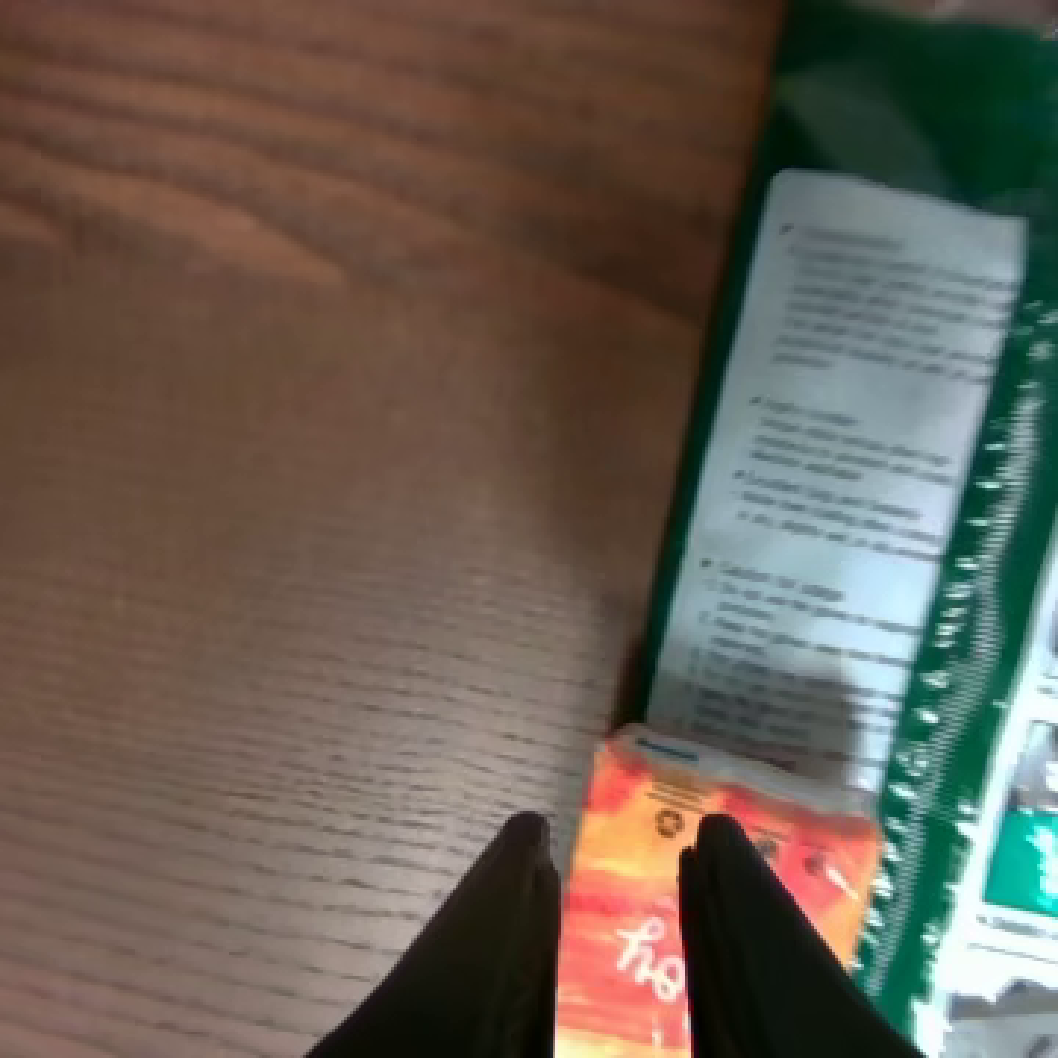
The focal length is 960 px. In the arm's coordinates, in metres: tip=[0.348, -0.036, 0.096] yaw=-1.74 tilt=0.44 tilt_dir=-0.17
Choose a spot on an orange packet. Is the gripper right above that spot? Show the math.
Orange packet: at (668, 780)
Where the gripper would land: (603, 684)
Error right in the image ~ 0.012 m
Error up in the image ~ -0.010 m
Image right, in the arm's axes = (cos(yaw), sin(yaw)) = (cos(-1.74), sin(-1.74)) = (-0.168, -0.986)
Image up, in the arm's axes = (-sin(yaw), cos(yaw)) = (0.986, -0.168)
Move = error right * image right + error up * image up = 0.012 * (-0.168, -0.986) + (-0.010) * (0.986, -0.168) = (-0.012, -0.010) m
New position = tip + move = (0.348, -0.036) + (-0.012, -0.010) = (0.336, -0.046) m
Distance to move = sqrt((-0.012)**2 + (-0.010)**2) = 0.016 m
Lined up (within 0.02 m)? 0.016 < 0.02, so yes
